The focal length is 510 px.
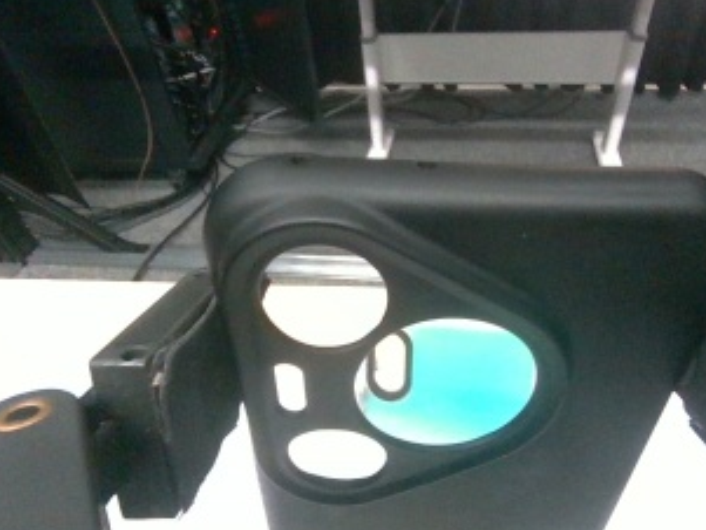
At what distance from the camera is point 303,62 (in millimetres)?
1512

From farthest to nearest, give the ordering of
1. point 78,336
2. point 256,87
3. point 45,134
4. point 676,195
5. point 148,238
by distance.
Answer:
1. point 256,87
2. point 148,238
3. point 45,134
4. point 78,336
5. point 676,195

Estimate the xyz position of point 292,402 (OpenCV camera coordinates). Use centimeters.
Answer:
(-1.0, 2.3, 8.7)

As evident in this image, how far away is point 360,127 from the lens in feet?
6.133

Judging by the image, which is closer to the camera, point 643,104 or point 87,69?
point 87,69

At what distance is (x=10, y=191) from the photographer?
1.383 m

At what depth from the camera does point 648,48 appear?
173.1cm

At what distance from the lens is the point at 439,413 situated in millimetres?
85

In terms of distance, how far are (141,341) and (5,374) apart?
0.385 metres

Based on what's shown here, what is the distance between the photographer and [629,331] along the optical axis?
0.074 metres

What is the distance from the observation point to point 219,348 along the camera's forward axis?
84 millimetres

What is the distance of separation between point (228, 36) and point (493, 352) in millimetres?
2003

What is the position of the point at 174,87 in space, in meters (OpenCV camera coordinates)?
(-0.529, -0.532, 1.579)

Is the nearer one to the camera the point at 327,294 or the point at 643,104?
the point at 327,294

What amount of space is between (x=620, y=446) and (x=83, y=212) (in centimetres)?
168.5

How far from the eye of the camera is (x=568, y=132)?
5.617ft

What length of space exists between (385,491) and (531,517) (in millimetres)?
30

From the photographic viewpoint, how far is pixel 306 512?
0.099 m

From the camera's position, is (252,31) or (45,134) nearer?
(45,134)

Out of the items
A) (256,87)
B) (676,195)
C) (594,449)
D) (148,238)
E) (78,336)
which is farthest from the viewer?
(256,87)

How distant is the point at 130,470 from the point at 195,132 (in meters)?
1.726

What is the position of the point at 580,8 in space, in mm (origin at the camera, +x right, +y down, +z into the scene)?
(756, -855, 1609)

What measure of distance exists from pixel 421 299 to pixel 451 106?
1.974 meters
